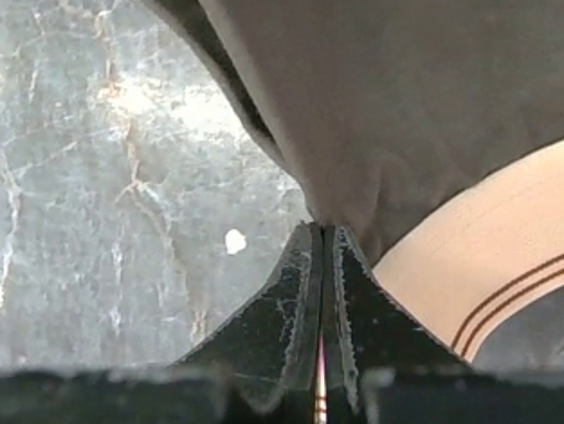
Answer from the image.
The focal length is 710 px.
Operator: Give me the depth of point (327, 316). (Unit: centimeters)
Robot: 9.9 centimeters
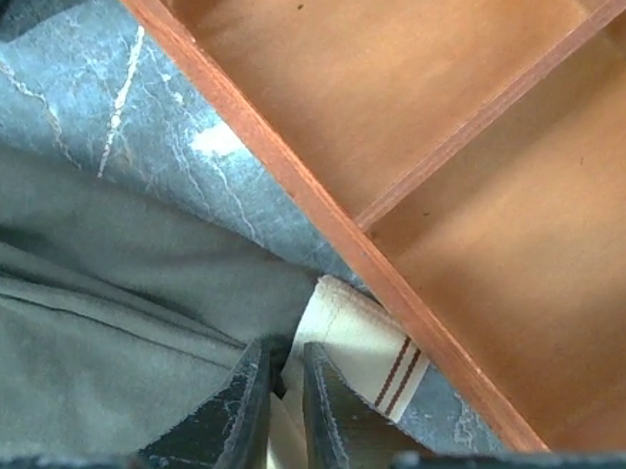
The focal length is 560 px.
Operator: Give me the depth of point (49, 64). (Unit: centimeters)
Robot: 16.6 centimeters
